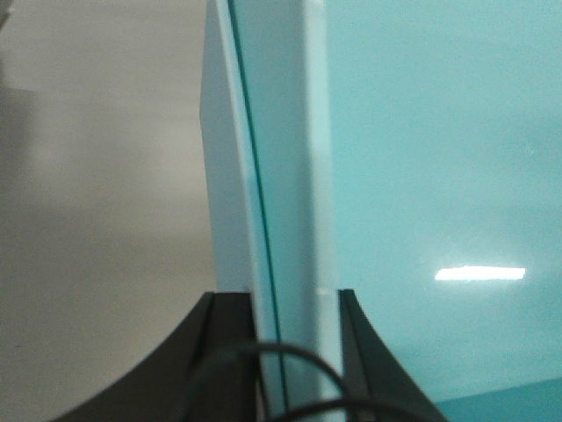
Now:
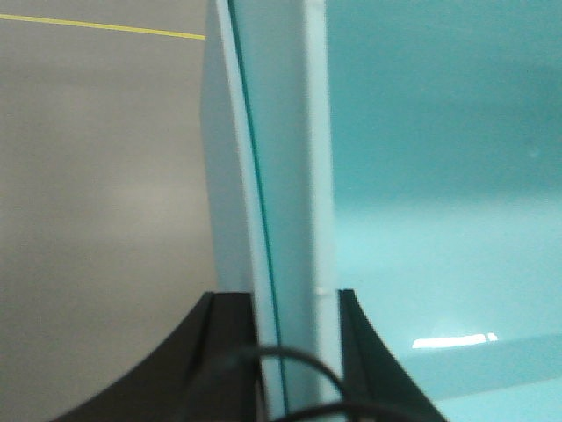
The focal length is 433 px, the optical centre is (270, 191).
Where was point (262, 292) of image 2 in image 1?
[262, 293]
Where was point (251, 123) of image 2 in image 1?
[251, 122]
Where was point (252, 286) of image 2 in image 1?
[252, 287]
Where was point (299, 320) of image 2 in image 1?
[300, 322]
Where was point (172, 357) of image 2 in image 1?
on the gripper
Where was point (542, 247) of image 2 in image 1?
[543, 246]
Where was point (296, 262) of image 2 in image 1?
[297, 263]
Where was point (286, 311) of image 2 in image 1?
[287, 313]
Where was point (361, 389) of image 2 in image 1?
on the gripper
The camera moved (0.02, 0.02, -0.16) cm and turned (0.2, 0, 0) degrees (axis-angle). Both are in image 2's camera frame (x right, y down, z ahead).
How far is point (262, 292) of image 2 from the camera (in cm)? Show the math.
Match in image 1: (262, 293)
Lens distortion: small
With the camera's turn undone = (262, 293) rotated by (-0.2, 0, 0) degrees = (262, 295)
Disparity in y = 295 − 292 = 3 px, too small to triangulate
Depth ≈ 9.6 cm
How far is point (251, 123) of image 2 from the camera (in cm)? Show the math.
Match in image 1: (251, 122)
Lens distortion: small
With the camera's turn undone = (251, 122) rotated by (-0.2, 0, 0) degrees = (251, 124)
Disparity in y = 124 − 123 = 1 px, too small to triangulate
Depth ≈ 11.6 cm
